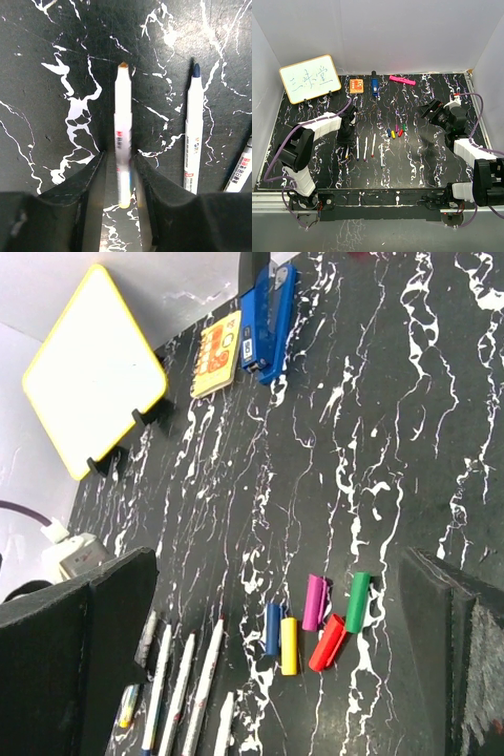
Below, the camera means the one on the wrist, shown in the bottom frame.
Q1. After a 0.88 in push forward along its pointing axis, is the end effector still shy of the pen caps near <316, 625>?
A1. yes

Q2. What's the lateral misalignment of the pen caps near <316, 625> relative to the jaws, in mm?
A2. 22 mm right

